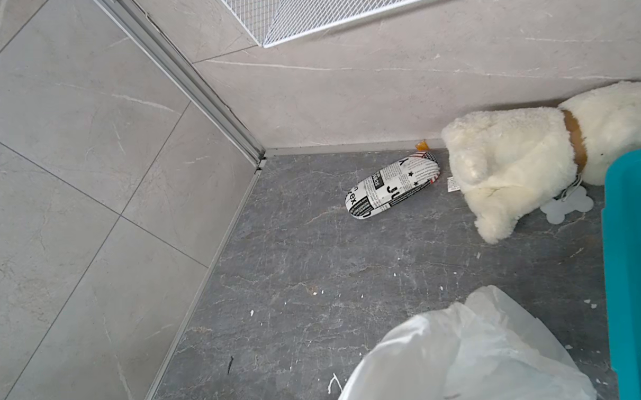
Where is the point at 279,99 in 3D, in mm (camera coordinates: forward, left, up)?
(714, 77, 180)

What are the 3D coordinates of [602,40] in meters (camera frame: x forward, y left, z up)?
(0.386, -0.314, 0.165)

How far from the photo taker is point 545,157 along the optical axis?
0.39 m

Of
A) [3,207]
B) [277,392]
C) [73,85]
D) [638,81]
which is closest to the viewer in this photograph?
[638,81]

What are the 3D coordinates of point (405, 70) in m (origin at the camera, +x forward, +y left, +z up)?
(0.536, -0.128, 0.178)

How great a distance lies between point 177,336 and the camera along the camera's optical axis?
72.1cm

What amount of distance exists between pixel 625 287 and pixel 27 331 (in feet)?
2.51

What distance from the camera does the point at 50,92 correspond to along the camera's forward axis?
0.59m

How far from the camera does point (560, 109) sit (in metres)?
0.42

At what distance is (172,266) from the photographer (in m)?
0.74

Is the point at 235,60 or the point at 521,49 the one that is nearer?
the point at 521,49

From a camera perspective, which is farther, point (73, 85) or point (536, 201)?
point (73, 85)

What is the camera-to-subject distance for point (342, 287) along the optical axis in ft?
1.79

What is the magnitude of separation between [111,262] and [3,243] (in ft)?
0.48

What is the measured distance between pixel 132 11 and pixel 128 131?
0.621 feet

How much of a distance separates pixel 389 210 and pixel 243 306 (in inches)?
11.99

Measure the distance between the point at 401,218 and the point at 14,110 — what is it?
23.08 inches

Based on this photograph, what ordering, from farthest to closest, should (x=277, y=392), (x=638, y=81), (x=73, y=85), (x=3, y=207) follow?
(x=73, y=85) > (x=3, y=207) > (x=277, y=392) > (x=638, y=81)

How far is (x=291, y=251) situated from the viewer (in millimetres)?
644

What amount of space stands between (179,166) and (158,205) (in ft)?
0.28

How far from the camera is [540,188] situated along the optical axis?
0.41m

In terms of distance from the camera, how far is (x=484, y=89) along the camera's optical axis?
1.648ft

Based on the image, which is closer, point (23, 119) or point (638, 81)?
point (638, 81)
